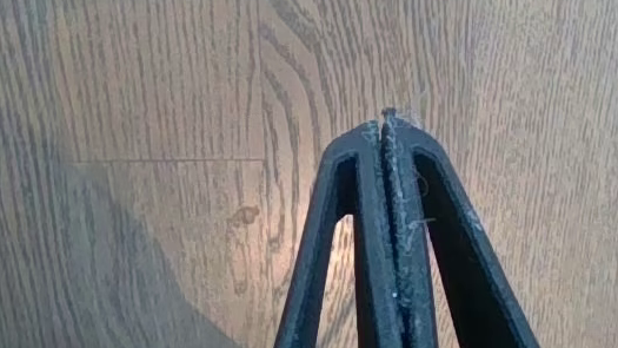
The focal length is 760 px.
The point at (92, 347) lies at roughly 0.54 meters from the camera.
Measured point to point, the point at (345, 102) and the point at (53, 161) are 0.19 meters apart.
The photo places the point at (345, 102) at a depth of 0.45 meters.
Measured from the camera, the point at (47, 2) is 0.44 meters away.
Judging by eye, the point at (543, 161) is 0.46 meters from the camera.
